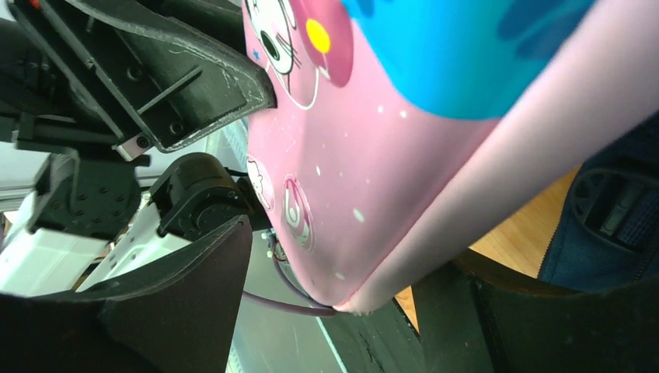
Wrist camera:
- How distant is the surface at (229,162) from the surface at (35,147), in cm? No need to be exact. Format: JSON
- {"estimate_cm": 36}
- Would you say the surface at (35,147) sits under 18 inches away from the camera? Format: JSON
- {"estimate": true}
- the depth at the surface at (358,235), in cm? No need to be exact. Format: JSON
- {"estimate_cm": 9}
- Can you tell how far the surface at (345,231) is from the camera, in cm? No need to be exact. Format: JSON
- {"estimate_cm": 10}
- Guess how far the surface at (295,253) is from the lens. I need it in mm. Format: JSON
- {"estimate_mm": 137}
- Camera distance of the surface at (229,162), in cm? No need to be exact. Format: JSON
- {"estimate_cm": 57}
